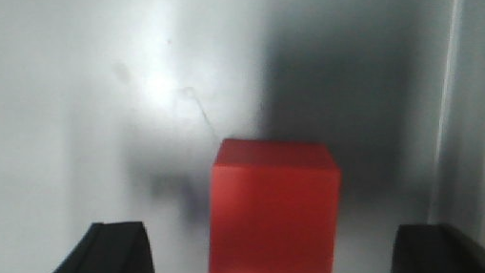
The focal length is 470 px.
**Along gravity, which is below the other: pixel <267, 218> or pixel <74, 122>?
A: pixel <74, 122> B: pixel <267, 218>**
A

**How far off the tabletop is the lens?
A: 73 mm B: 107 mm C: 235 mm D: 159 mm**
D

